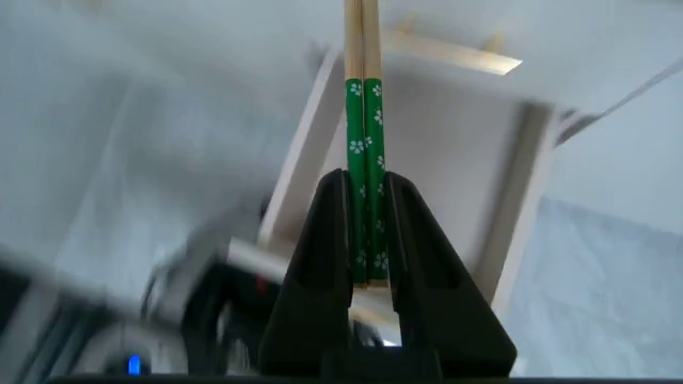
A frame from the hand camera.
(1) Measure the surface at column 575, row 44 to the drawer at column 428, row 139, straight line.
Solution: ~0.303 meters.
(2) Tell which is farther away: the drawer at column 428, row 139 or the surface at column 136, row 186.
Solution: The surface at column 136, row 186.
(3) How far from the camera would you say the surface at column 458, row 26 is?
Solution: ~0.373 meters.
(4) How far off is the surface at column 582, row 365 from whoever took this picture?
Solution: ~0.855 meters.
(5) what depth is the surface at column 652, row 331 at
Solution: ~0.834 meters.
(6) How far is the surface at column 575, row 44 from where the picture was taken?
Solution: ~0.346 meters.
(7) Less than 1 meter between the lens and the surface at column 480, row 98? (yes/no)
Solution: Yes.
